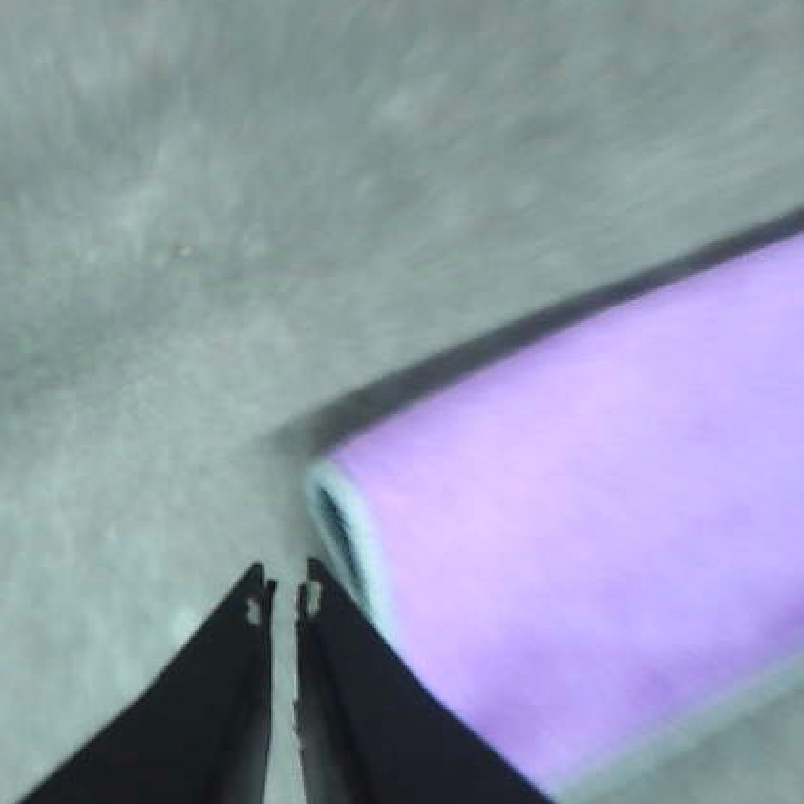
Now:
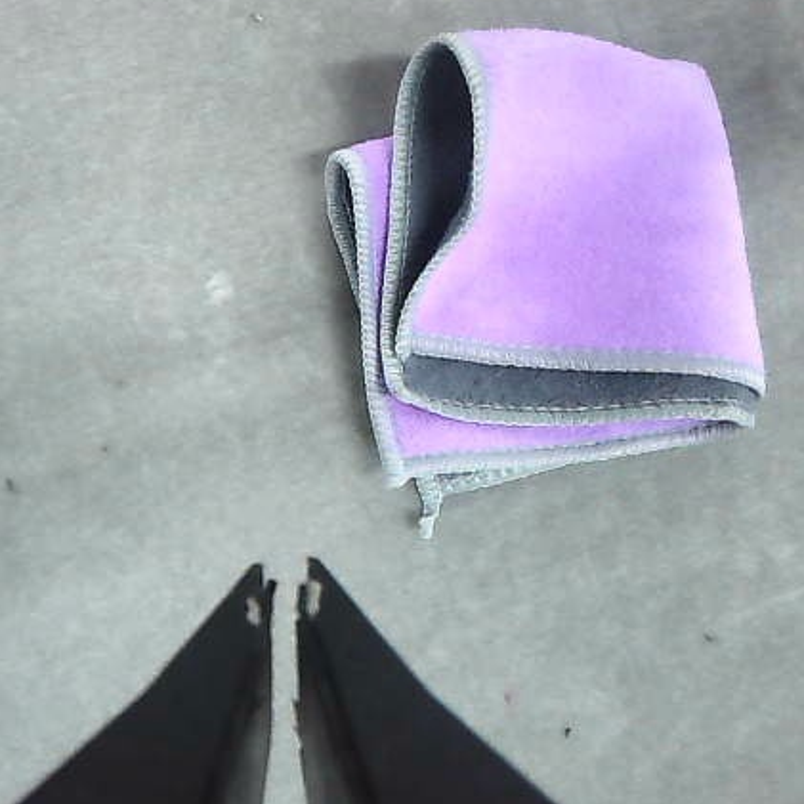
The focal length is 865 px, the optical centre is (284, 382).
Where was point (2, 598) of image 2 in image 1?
out of view
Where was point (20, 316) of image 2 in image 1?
out of view
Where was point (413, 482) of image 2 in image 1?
out of view
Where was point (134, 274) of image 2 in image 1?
[79, 639]
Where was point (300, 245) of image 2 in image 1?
[278, 550]
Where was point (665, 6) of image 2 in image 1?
[695, 122]
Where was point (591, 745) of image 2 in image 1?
out of view
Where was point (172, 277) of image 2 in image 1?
[127, 632]
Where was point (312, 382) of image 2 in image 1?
hidden
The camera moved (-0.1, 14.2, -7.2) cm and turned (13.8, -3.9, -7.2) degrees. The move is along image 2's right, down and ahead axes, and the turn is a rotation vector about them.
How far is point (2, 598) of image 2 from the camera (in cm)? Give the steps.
Match in image 1: out of view, so can't triangulate
Depth ≈ 24.5 cm
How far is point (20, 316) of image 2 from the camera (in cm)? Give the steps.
Match in image 1: out of view, so can't triangulate
Depth ≈ 26.2 cm
